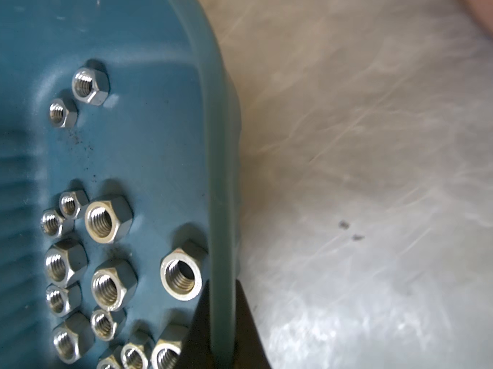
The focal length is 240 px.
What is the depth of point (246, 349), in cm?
6.3
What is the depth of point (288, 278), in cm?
13.9
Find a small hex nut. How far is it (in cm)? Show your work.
Position in the image: (64, 258)
Edges: (46, 272), (85, 253)
Size in the image = √((85 - 46)² + (272 - 253)²) = 43 px
True size ≈ 2.7 cm
Distance = focal length × true size / size in the image = 240 × 2.7 / 43 = 15.1 cm
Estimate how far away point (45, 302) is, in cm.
16.5
